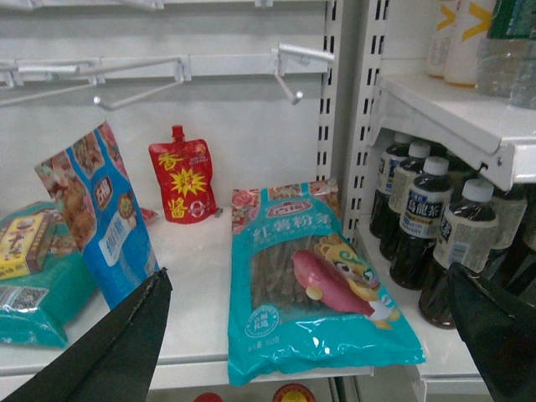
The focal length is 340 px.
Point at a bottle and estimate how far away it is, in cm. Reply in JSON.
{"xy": [430, 190], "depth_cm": 46.1}
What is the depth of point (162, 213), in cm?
65.0
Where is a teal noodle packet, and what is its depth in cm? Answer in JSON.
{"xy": [311, 306], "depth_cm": 38.3}
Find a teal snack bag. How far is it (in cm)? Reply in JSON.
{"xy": [85, 177], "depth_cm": 33.0}
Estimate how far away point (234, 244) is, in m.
0.53
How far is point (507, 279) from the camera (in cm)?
51.2
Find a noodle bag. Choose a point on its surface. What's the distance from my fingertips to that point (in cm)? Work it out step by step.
Where the fingertips would meet: at (304, 284), depth ≈ 10.0 cm
Noodle bag: at (181, 162), depth ≈ 57.3 cm
Ahead = object depth - fingertip depth = 57.3 - 10.0 = 47.3 cm
Right of the fingertips ≈ -16.9 cm
Down from the fingertips ≈ -10.0 cm
Straight-line distance = sqrt(ahead^2 + right^2 + down^2) = sqrt(47.3^2 + (-16.9)^2 + (-10.0)^2) = 51.2 cm
